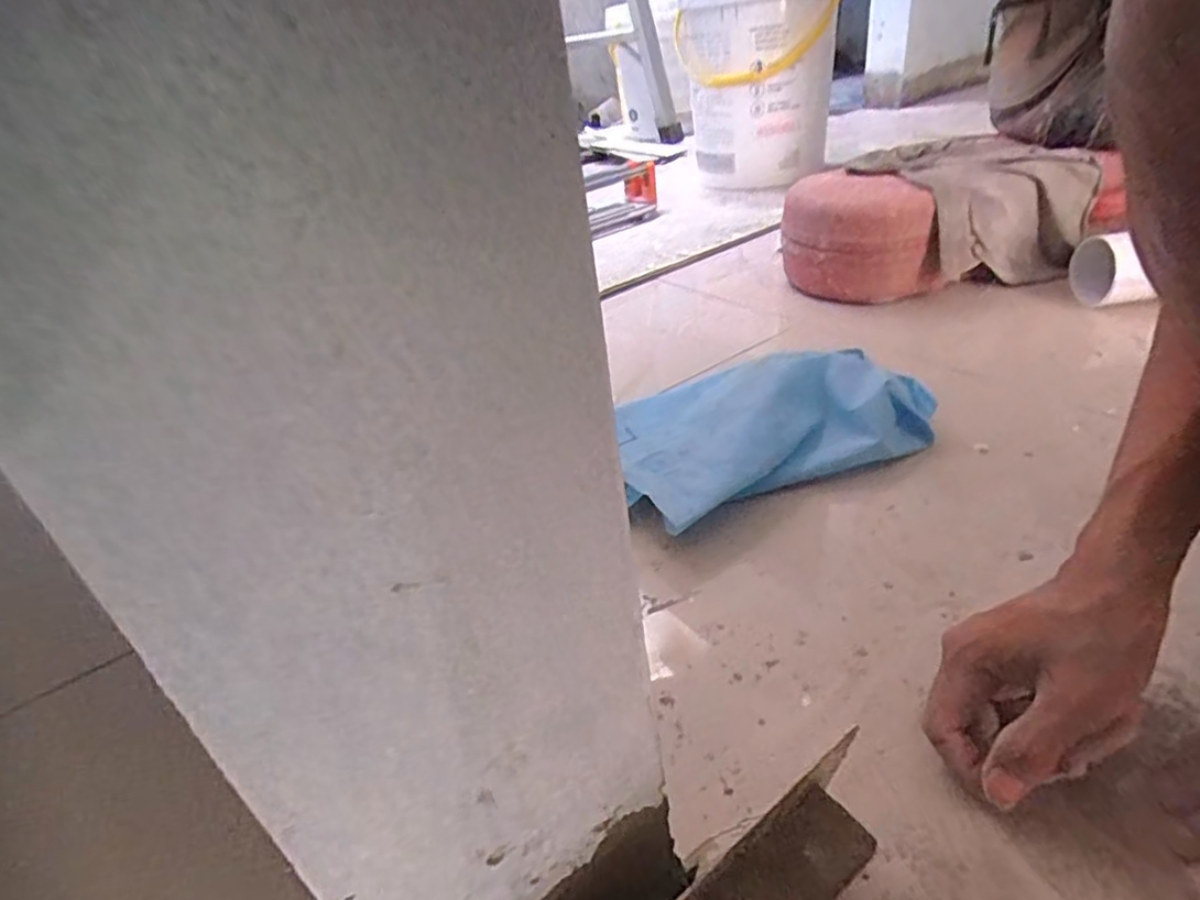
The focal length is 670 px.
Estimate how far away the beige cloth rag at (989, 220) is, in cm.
86.6
